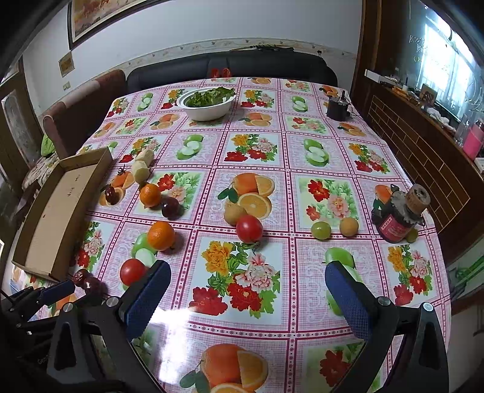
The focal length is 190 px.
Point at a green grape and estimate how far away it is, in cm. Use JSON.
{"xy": [321, 230], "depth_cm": 21.5}
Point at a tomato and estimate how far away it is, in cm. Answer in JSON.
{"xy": [249, 228], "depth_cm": 20.2}
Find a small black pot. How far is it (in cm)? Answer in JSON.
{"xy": [337, 108], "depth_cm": 41.0}
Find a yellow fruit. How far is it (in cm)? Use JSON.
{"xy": [348, 226], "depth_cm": 21.2}
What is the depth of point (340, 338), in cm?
14.1
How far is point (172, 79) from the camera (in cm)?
118.9
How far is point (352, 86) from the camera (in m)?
1.186
